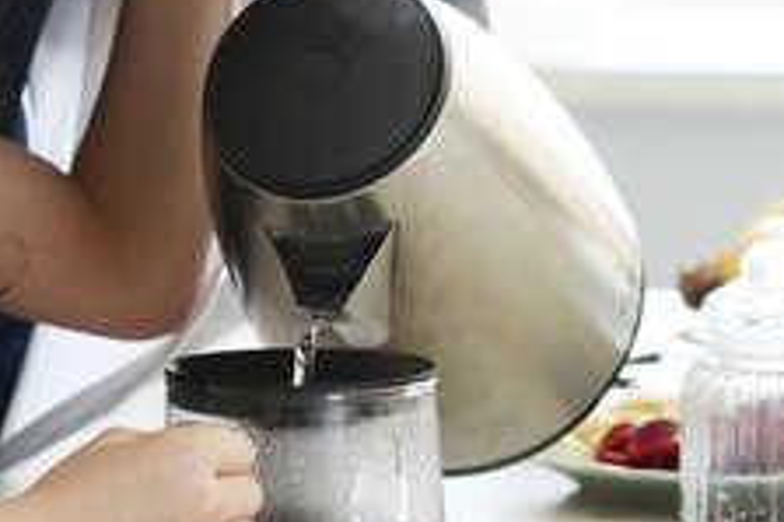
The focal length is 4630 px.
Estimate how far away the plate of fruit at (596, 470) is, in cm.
190.1
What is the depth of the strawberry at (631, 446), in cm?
190.8
